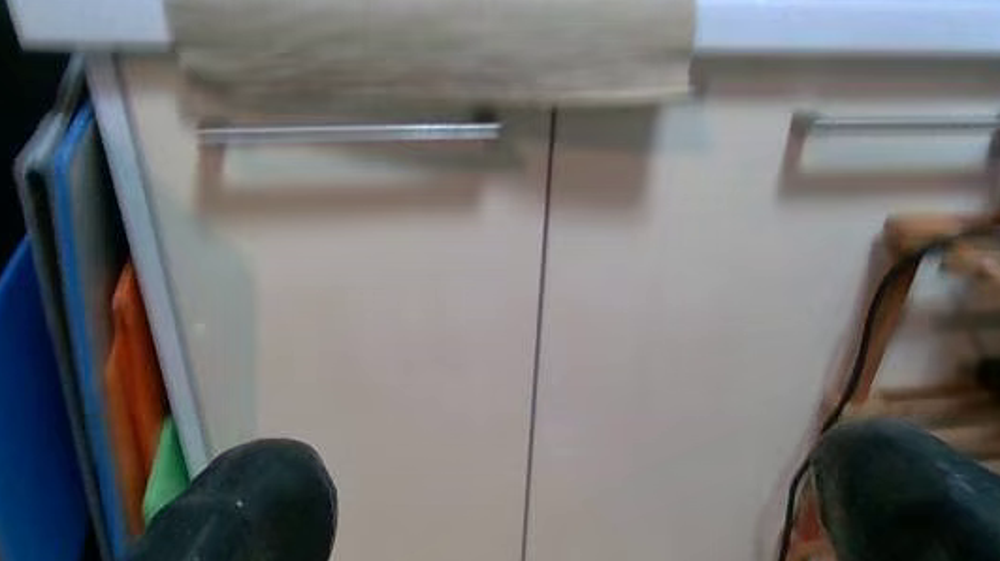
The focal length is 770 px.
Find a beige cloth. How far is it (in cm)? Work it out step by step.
Pixel: (274, 36)
Edges: (174, 34), (692, 34)
Apparent size = 692 - 174 = 518 px
True size ≈ 31.6 cm
Distance = focal length * true size / apparent size = 770 * 31.6 / 518 = 47.0 cm
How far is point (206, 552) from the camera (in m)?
0.070
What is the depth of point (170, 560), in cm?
6.8
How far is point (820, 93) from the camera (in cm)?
54.7
